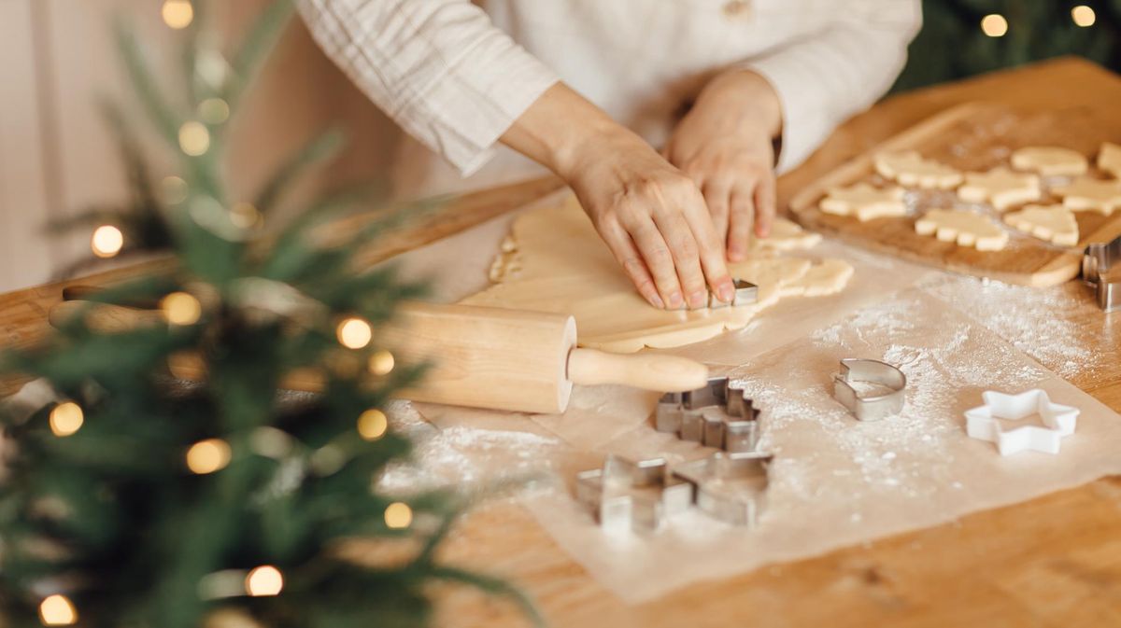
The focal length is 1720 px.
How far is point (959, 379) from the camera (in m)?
1.11
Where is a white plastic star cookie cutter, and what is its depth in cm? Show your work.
Location: (1018, 412)
Endpoints: (965, 419), (1075, 424)
Apparent span = sqrt((1075 - 965)**2 + (424 - 419)**2) = 110 px
Real span ~ 6.7 cm
Depth = focal length * real span / apparent span = 1720 * 6.7 / 110 = 104.8 cm
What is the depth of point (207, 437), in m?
0.82
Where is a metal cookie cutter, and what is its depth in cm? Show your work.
Location: (632, 494)
Endpoints: (576, 491), (691, 496)
Apparent span = sqrt((691 - 576)**2 + (496 - 491)**2) = 115 px
Real span ~ 6.6 cm
Depth = focal length * real span / apparent span = 1720 * 6.6 / 115 = 98.7 cm
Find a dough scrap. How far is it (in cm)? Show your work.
Location: (613, 297)
Endpoints: (495, 273), (842, 286)
Apparent span = sqrt((842 - 495)**2 + (286 - 273)**2) = 347 px
Real span ~ 25.1 cm
Depth = focal length * real span / apparent span = 1720 * 25.1 / 347 = 124.4 cm
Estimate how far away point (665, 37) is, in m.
1.44
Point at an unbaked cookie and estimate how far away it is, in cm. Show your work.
Location: (962, 229)
Endpoints: (915, 220), (1007, 239)
Apparent span = sqrt((1007 - 915)**2 + (239 - 220)**2) = 94 px
Real span ~ 7.0 cm
Depth = focal length * real span / apparent span = 1720 * 7.0 / 94 = 128.1 cm
